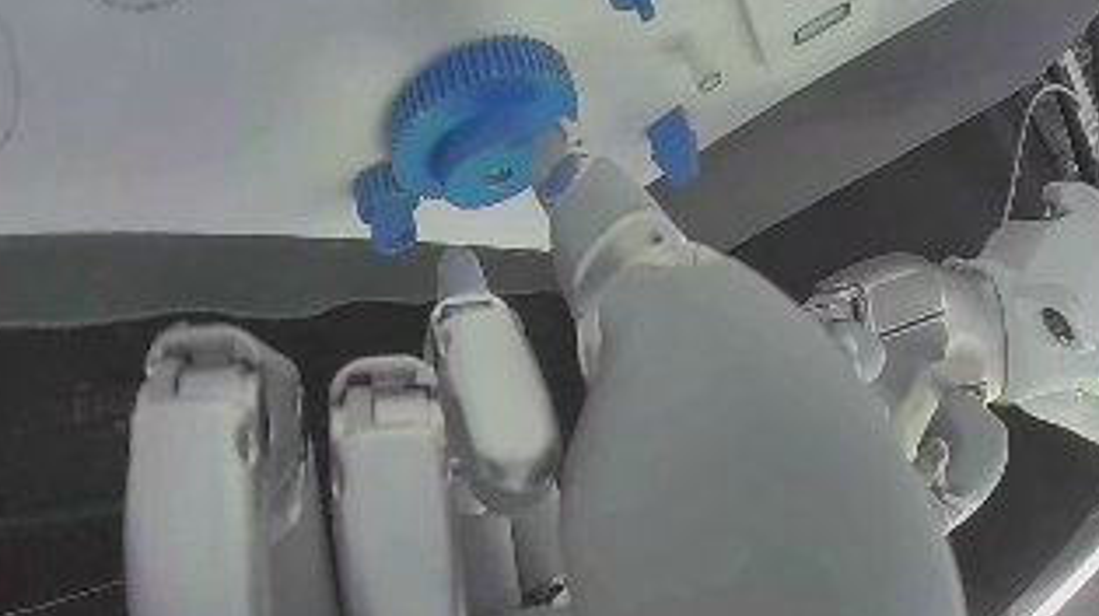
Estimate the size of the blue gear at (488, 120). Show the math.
True span ≈ 5.7 cm
Endpoints: (390, 160), (571, 87)
Span in the image = √((571 - 390)² + (160 - 87)²) = 195 px
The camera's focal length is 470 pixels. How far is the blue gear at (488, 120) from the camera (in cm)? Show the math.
Depth = focal length · true span / span in the image = 470 · 5.7 / 195 = 13.7 cm
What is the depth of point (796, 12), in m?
0.149
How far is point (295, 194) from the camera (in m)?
0.138
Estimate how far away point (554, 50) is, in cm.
13.4
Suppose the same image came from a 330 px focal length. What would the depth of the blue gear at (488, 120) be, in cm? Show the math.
Depth = focal length · true span / span in the image = 330 · 5.7 / 195 = 9.6 cm
